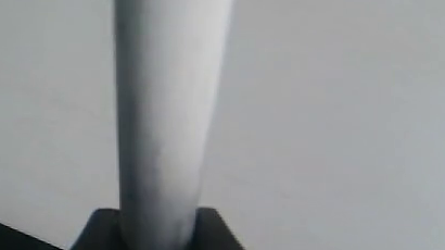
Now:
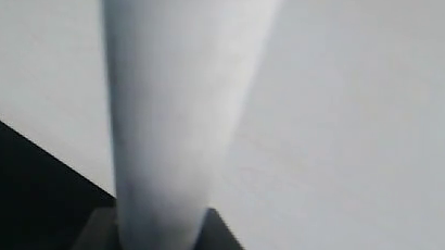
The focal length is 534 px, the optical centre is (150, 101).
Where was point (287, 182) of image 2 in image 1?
[63, 125]
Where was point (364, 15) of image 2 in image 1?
out of view
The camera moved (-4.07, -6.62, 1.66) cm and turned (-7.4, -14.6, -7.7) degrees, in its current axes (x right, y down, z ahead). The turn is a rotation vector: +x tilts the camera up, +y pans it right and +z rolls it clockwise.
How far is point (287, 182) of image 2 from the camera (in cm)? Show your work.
Same point in image 1: (63, 125)
Lens distortion: small
Without the rotation = (63, 125) rotated by (7.4, 14.6, 7.7) degrees = (202, 53)
Shift in y = 53 − 182 = -129 px
Pixels from centre = 53 − 101 = -48 px
Depth = (focal length × move down − pixels from centre × move ahead) / shift = (534 × (-6.62) − (-48) × 1.66) / (-129) = (-3535.08 − (-79.68)) / (-129) = -3455.4 / (-129) = 26.8 cm
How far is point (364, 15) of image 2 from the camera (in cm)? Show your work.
Same point in image 1: out of view, so can't triangulate
Depth by eye ≈ 23.4 cm
